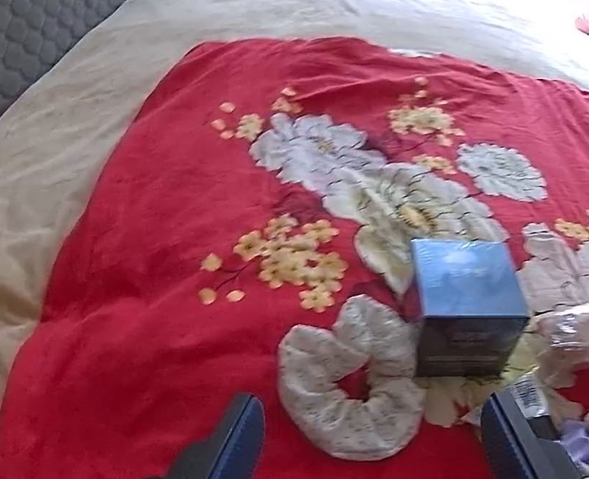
Prompt: Out of the spot at pixel x=151, y=464 and the spot at pixel x=187, y=286, which is closer in?
A. the spot at pixel x=187, y=286
B. the spot at pixel x=151, y=464
Response: B. the spot at pixel x=151, y=464

Prompt: Which is further off, the spot at pixel x=527, y=271 or the spot at pixel x=166, y=88?
A. the spot at pixel x=527, y=271
B. the spot at pixel x=166, y=88
Response: B. the spot at pixel x=166, y=88

Prompt: Estimate the real-world distance between the spot at pixel x=565, y=1 and the spot at pixel x=545, y=190.
A. 775 mm
B. 1418 mm
Response: B. 1418 mm

Prompt: How far off is the spot at pixel x=565, y=1 from whoever took this picture?
A. 1302 mm
B. 2561 mm
Response: A. 1302 mm

Prompt: Estimate the true distance between the spot at pixel x=151, y=464 and the spot at pixel x=527, y=271.
A. 341 mm
B. 916 mm
C. 559 mm
Response: A. 341 mm

Prompt: What's the distance from my viewpoint to the spot at pixel x=545, y=190?
A. 709 mm
B. 284 mm
C. 180 mm
D. 449 mm
Response: D. 449 mm

